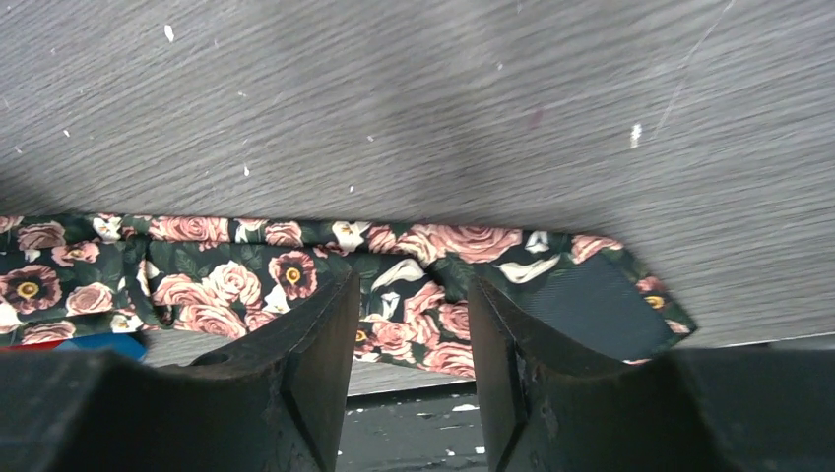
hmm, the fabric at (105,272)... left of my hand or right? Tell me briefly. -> I'm going with left.
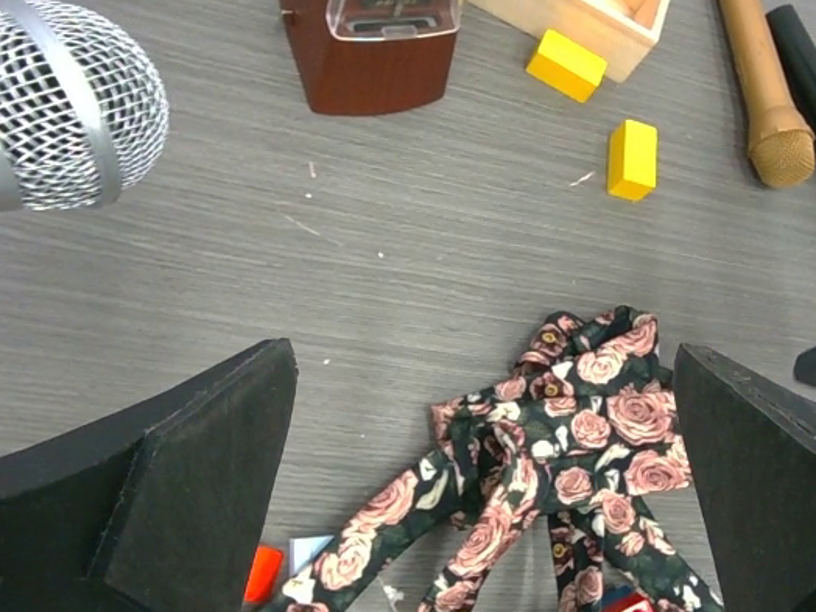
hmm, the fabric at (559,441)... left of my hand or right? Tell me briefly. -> I'm going with right.
